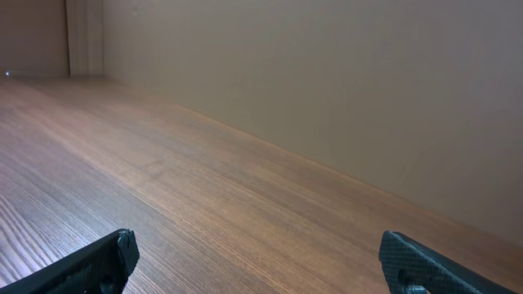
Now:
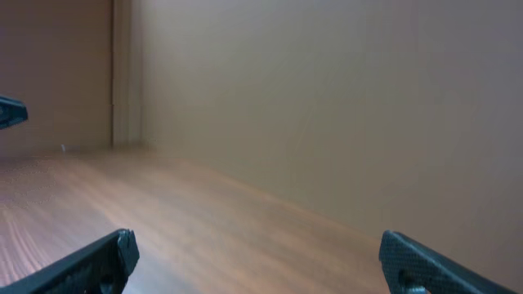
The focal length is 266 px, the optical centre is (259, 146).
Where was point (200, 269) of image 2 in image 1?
[169, 195]
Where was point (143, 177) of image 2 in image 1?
[106, 108]
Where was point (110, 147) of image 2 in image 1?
[67, 76]
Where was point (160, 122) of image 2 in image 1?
[125, 51]
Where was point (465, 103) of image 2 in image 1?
[459, 30]
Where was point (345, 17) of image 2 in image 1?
out of view
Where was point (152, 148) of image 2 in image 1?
[117, 81]
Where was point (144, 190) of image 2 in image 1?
[107, 120]
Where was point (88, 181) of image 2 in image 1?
[40, 108]
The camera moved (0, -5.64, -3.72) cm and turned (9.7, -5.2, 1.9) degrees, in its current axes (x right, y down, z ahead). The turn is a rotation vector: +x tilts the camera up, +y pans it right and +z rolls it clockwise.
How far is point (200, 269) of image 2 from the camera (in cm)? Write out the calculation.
Match in image 1: (169, 195)
Lens distortion: small
Corrected for the turn = (169, 195) rotated by (-9.7, 5.2, -1.9) degrees = (194, 244)
Disparity in y = 244 − 269 = -25 px
Pixels from centre = 244 − 146 = 98 px
Depth = (focal length × move down − pixels from centre × move ahead) / disparity = (266 × (-5.64) − 98 × (-3.72)) / (-25) = (-1500.24 − (-364.56)) / (-25) = -1135.68 / (-25) = 45.4 cm
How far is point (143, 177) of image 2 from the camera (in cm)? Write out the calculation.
Match in image 1: (106, 108)
Lens distortion: small
Corrected for the turn = (106, 108) rotated by (-9.7, 5.2, -1.9) degrees = (137, 158)
Disparity in y = 158 − 177 = -19 px
Pixels from centre = 158 − 146 = 12 px
Depth = (focal length × move down − pixels from centre × move ahead) / disparity = (266 × (-5.64) − 12 × (-3.72)) / (-19) = (-1500.24 − (-44.64)) / (-19) = -1455.6 / (-19) = 76.6 cm
